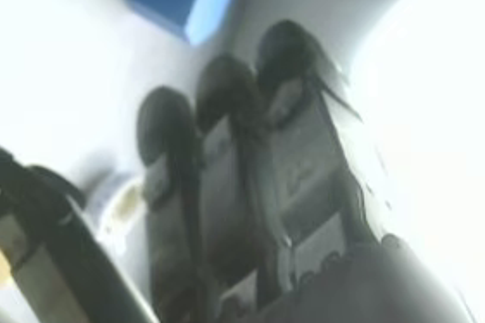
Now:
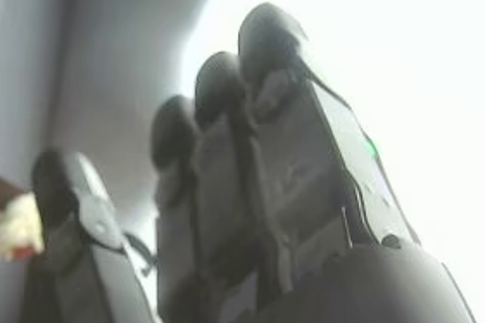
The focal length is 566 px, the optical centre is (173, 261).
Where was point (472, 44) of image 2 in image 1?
out of view
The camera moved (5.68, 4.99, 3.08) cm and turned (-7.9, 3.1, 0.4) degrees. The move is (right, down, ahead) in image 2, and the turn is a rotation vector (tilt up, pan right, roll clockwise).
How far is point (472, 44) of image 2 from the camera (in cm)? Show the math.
Match in image 1: out of view, so can't triangulate
Estimated depth ~ 28.0 cm
